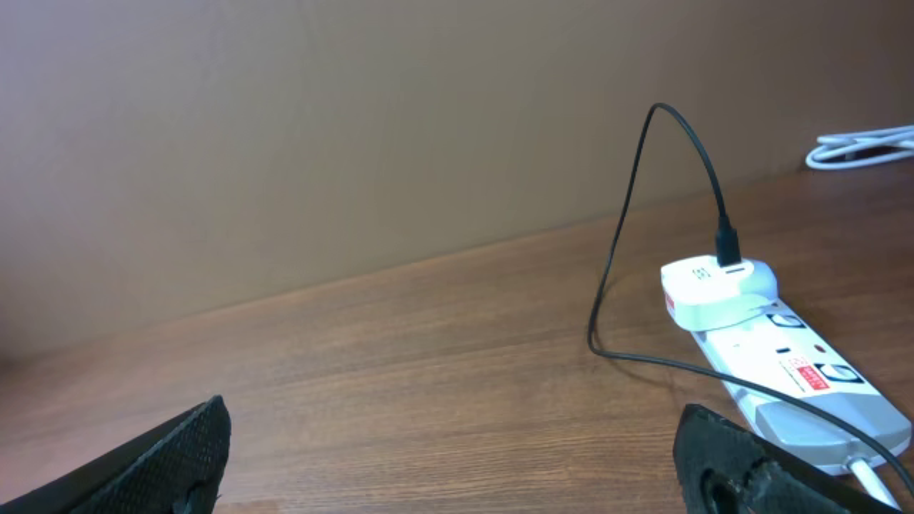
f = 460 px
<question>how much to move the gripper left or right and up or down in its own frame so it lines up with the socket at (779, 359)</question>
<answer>right by 0.200 m and down by 0.104 m</answer>
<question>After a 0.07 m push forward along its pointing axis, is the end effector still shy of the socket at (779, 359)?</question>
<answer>yes</answer>
